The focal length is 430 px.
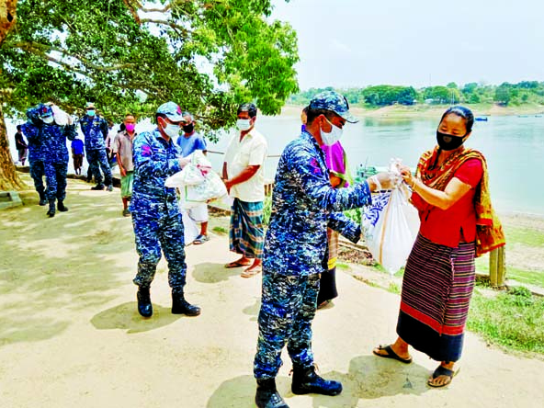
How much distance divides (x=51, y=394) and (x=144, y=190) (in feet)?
4.90

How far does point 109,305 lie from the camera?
12.9 feet

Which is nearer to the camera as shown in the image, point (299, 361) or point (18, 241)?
point (299, 361)

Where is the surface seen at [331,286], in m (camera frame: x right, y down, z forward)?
(0.51, 0.70, 3.64)

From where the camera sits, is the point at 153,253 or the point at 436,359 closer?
the point at 436,359

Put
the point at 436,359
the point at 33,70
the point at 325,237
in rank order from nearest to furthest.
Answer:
the point at 325,237
the point at 436,359
the point at 33,70

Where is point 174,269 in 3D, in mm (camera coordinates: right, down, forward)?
(-824, 553, 3591)

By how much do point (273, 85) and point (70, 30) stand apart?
14.7ft

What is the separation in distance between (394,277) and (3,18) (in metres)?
5.97

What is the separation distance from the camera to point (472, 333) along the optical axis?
353 cm

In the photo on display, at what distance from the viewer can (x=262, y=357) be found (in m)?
2.37

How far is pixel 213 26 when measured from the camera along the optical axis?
7031 millimetres

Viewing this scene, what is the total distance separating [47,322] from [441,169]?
11.0ft

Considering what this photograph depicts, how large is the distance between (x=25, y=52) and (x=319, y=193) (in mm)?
9223

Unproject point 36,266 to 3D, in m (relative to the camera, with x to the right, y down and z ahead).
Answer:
(-2.69, 0.72, 4.87)

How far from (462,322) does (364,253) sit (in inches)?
141

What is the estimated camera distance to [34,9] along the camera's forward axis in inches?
322

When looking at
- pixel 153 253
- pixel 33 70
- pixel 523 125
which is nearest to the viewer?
pixel 153 253

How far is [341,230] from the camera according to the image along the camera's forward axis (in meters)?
2.50

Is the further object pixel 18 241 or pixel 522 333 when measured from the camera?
pixel 18 241

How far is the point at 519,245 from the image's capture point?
11354 millimetres

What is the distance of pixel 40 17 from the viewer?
8.21 meters

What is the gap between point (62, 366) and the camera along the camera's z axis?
297 cm
